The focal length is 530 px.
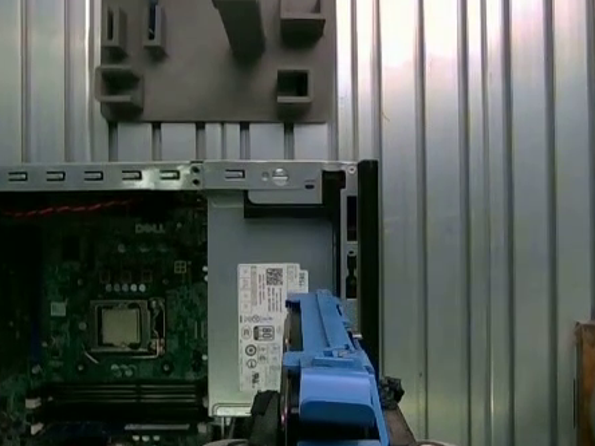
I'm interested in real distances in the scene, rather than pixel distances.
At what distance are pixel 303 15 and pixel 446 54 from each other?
140mm

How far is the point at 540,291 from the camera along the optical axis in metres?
0.483

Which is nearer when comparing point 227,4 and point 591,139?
point 227,4

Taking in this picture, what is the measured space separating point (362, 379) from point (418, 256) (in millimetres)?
370

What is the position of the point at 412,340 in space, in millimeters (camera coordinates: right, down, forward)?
(103, 106, 483)

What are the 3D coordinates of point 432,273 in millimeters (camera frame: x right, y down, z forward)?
(121, 46, 481)

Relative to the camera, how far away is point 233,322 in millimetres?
322

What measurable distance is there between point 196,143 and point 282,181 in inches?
7.55

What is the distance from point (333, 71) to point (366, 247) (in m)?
0.220

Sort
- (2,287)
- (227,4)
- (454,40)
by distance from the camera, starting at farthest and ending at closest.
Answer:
1. (454,40)
2. (2,287)
3. (227,4)

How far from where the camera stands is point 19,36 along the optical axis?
46.8cm

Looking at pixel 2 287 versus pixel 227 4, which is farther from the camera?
pixel 2 287

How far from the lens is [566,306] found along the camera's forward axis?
484 mm

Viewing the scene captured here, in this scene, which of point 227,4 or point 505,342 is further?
point 505,342

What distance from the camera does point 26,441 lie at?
1.512 ft

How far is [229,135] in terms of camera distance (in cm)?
47.3

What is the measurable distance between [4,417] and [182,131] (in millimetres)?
292

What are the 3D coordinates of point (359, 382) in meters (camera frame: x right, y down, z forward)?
(0.014, 0.036, 0.123)

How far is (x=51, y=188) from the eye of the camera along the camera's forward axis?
0.302 metres

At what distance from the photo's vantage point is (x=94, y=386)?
0.459 meters

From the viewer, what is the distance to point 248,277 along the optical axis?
0.321 meters

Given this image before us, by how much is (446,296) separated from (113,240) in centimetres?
30.0

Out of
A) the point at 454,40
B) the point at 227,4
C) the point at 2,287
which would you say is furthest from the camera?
the point at 454,40
